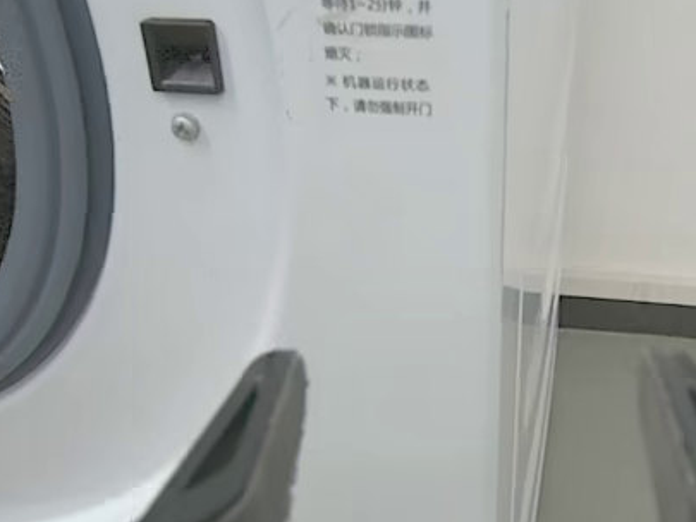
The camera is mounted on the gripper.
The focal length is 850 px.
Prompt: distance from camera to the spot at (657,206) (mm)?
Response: About 877 mm.

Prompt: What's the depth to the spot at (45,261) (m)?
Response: About 0.329 m.

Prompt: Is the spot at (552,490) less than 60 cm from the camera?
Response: No.

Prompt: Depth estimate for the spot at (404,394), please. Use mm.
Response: About 291 mm.

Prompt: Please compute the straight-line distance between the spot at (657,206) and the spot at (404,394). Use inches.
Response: About 26.5 in.

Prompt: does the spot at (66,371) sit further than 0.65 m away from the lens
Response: No.

